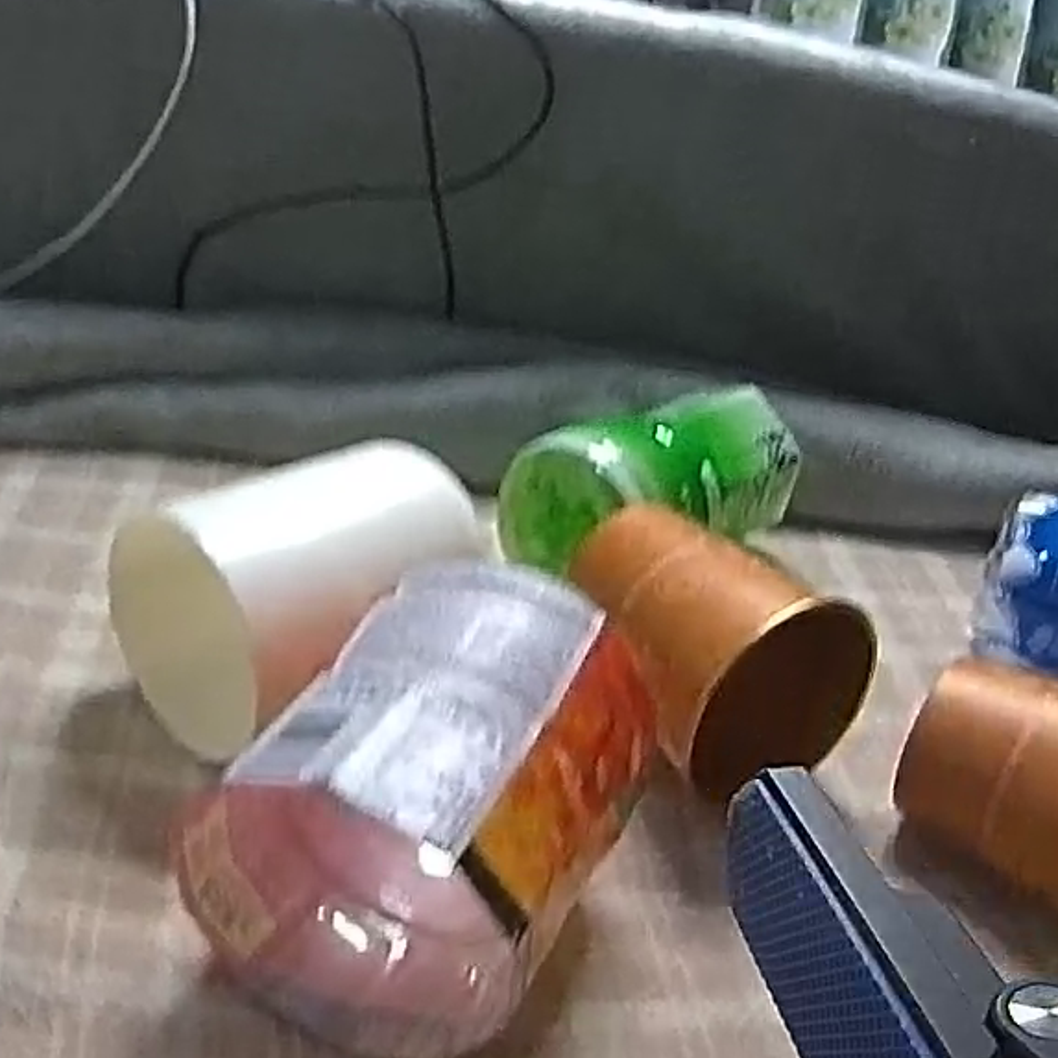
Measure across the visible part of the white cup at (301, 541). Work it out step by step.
Actual size ≈ 11.1 cm
Edge pixels: (131, 678), (417, 448)
Size in the image = √((417 − 131)² + (678 − 448)²) = 367 px
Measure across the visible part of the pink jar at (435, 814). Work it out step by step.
Actual size ≈ 11.9 cm
Edge pixels: (277, 1012), (599, 610)
Size in the image = √((599 − 277)² + (1012 − 610)²) = 515 px
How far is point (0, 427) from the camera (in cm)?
46.1
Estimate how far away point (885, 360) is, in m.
0.504
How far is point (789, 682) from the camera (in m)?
0.330
